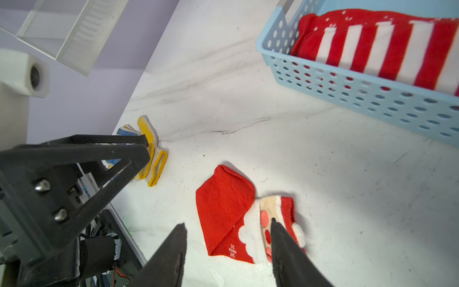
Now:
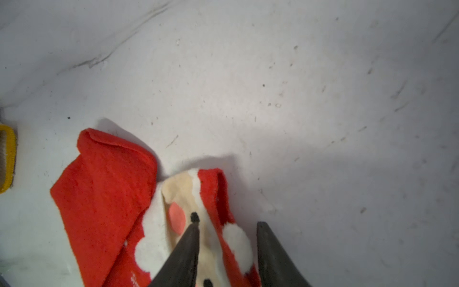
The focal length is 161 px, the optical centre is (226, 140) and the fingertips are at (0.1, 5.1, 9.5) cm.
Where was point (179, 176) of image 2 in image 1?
[270, 197]
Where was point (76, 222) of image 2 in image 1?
[207, 209]
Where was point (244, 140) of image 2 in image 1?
[303, 187]
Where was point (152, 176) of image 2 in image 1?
[253, 194]
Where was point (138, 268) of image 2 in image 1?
[239, 240]
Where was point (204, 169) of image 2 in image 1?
[284, 196]
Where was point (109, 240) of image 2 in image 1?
[227, 222]
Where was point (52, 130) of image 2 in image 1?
[191, 159]
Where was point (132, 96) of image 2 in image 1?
[244, 153]
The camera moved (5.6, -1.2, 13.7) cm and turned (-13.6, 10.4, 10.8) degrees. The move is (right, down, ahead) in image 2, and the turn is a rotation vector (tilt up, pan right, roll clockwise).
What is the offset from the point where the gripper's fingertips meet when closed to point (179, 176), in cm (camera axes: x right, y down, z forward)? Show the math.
Match in image 1: (270, 197)
Lens distortion: small
Corrected for the turn = (270, 197) rotated by (13.6, -10.4, -10.8) degrees = (244, 150)
Parallax in x = 244 - 179 = 65 px
Pixels from centre = 244 - 226 = 18 px
Depth = (focal length * move right - pixels from centre * move ahead) / parallax = (161 * 5.6 - 18 * 13.7) / 65 = (901.6 - 246.6) / 65 = 655 / 65 = 10.1 cm
Right of the camera ~ -2.9 cm
Down from the camera ~ 2.1 cm
From the fingertips = (right, down, depth) - fingertips = (-2.9, 2.1, 10.1) - (0.1, 5.1, 9.5) = (-3.0, -3.0, 0.6) cm
If I closed now, would that point be between the fingertips? no
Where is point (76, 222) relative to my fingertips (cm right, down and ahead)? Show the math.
Match in image 1: (207, 209)
Lens distortion: small
Corrected for the turn = (207, 209) rotated by (13.6, -10.4, -10.8) degrees = (188, 174)
Parallax in x = 188 - 76 = 112 px
Pixels from centre = 188 - 226 = -38 px
Depth = (focal length * move right - pixels from centre * move ahead) / parallax = (161 * 5.6 - (-38) * 13.7) / 112 = (901.6 - (-520.6)) / 112 = 1422.2 / 112 = 12.7 cm
Right of the camera ~ -11.8 cm
Down from the camera ~ 6.1 cm
From the fingertips = (right, down, depth) - fingertips = (-11.8, 6.1, 12.7) - (0.1, 5.1, 9.5) = (-11.9, 1.0, 3.2) cm
If I closed now, would that point be between the fingertips? no
